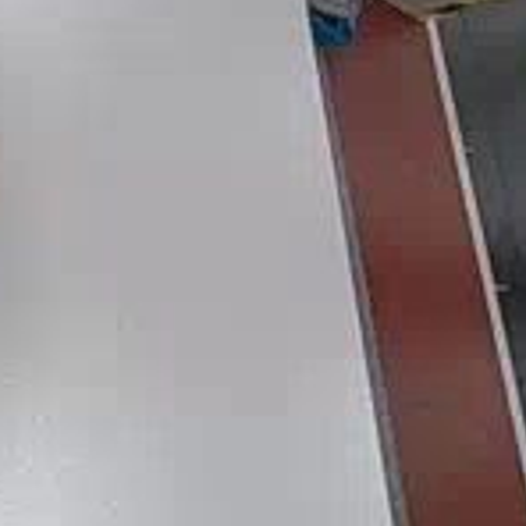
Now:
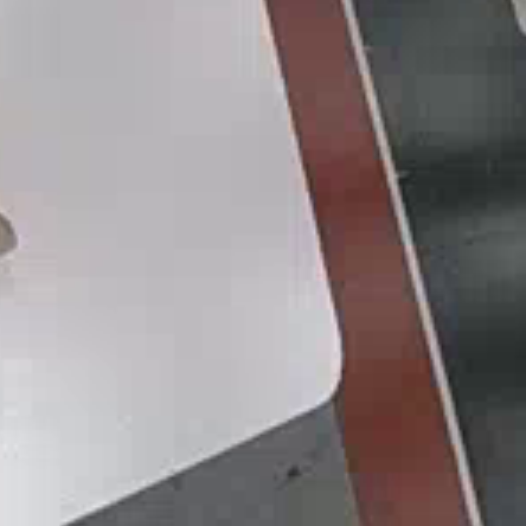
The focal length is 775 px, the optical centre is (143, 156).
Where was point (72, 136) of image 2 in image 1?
[12, 354]
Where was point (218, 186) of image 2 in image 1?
[237, 405]
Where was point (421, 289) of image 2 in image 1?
[520, 419]
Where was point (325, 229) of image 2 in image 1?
[412, 345]
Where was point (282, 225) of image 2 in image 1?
[329, 453]
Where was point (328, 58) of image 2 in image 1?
[424, 158]
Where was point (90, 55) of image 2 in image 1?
[59, 230]
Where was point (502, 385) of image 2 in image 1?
out of view
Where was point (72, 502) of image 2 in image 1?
out of view
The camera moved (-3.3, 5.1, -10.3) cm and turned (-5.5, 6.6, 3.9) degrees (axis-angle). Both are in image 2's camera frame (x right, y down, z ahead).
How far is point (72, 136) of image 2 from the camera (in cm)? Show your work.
In image 1: (12, 354)
Lens distortion: small
Corrected for the turn = (12, 354) rotated by (5.5, -6.6, -3.9) degrees = (-67, 292)
Parallax in y = 292 − 136 = 156 px
Pixels from centre = 292 − 156 = 136 px
Depth = (focal length × move down − pixels from centre × move ahead) / parallax = (775 × 5.1 − 136 × (-10.3)) / 156 = (3952.5 − (-1400.8)) / 156 = 5353.3 / 156 = 34.3 cm
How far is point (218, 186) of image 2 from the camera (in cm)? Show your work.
In image 1: (237, 405)
Lens distortion: small
Corrected for the turn = (237, 405) rotated by (5.5, -6.6, -3.9) degrees = (160, 320)
Parallax in y = 320 − 186 = 134 px
Pixels from centre = 320 − 156 = 164 px
Depth = (focal length × move down − pixels from centre × move ahead) / parallax = (775 × 5.1 − 164 × (-10.3)) / 134 = (3952.5 − (-1689.2)) / 134 = 5641.7 / 134 = 42.1 cm
